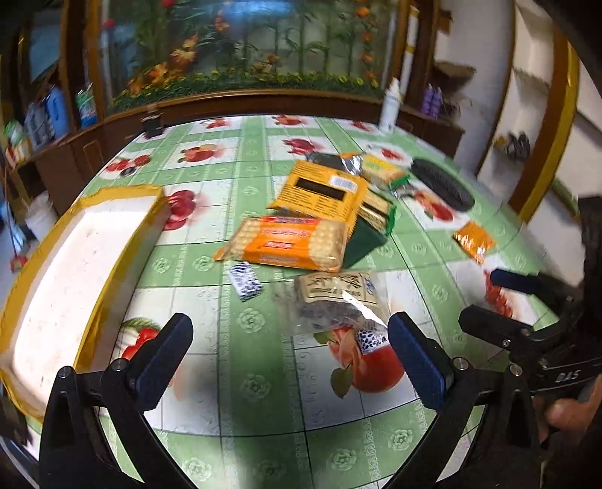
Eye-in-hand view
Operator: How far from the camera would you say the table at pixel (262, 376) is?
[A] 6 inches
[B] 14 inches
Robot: A
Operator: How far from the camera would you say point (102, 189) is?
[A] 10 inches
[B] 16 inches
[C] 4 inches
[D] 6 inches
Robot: A
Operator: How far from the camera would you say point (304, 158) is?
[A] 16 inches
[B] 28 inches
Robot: A
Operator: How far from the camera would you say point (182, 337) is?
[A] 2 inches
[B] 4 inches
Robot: B
